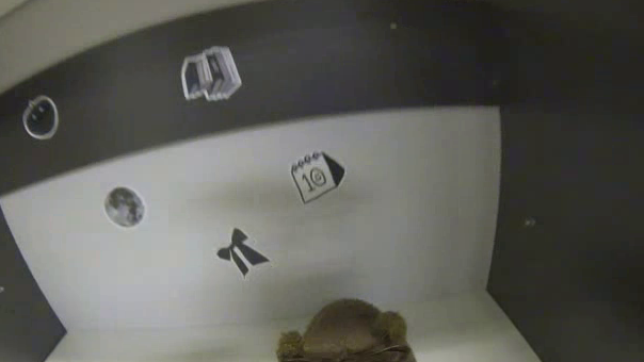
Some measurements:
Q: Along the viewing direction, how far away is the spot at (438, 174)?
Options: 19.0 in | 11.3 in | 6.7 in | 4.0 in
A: 11.3 in
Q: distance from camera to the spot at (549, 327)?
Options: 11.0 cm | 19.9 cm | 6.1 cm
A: 19.9 cm
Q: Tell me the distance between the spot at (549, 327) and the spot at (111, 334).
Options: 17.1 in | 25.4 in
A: 17.1 in
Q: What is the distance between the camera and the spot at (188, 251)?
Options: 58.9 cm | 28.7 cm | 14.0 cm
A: 28.7 cm
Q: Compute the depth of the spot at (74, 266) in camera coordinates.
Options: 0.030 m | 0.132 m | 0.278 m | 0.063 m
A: 0.278 m
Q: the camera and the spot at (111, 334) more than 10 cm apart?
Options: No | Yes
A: Yes
